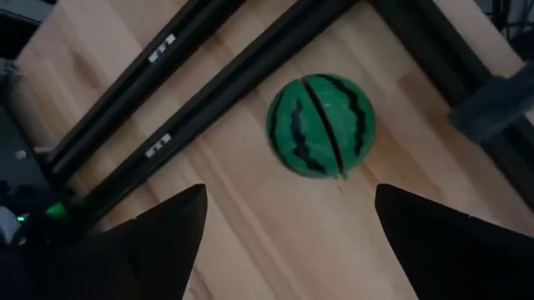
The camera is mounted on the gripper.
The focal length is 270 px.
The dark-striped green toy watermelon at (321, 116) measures 6 centimetres across.
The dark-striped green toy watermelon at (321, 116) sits 14 centimetres from the camera.
